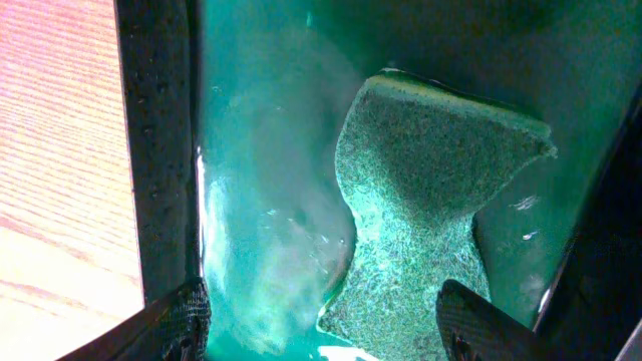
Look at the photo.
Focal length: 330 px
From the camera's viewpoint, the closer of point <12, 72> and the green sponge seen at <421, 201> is the green sponge seen at <421, 201>.
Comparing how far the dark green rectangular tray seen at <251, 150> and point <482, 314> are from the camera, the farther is the dark green rectangular tray seen at <251, 150>.
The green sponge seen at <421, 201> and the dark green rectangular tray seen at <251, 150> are 0.086 metres apart.
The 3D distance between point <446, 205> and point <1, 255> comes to 0.342 metres.
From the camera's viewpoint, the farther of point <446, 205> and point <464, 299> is point <446, 205>.
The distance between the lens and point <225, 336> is 0.206 metres.
